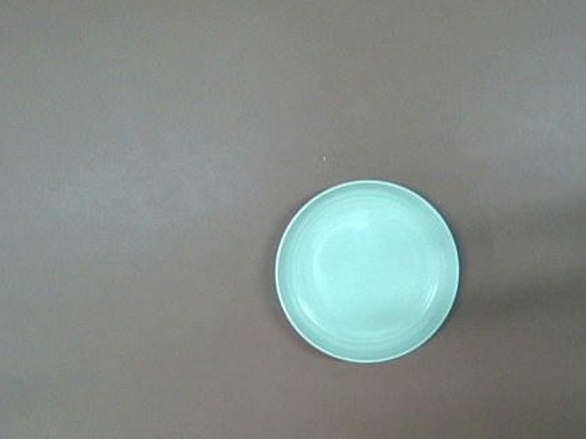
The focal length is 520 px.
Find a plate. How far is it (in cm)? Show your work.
Position in the image: (367, 256)
Edge pixels: (276, 271), (458, 271)
Size in the image = 458 - 276 = 182 px
Physical size ≈ 18.4 cm
Depth = focal length × physical size / size in the image = 520 × 18.4 / 182 = 52.6 cm
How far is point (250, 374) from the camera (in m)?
0.561
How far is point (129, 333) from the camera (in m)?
0.556
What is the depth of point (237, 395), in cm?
56.5
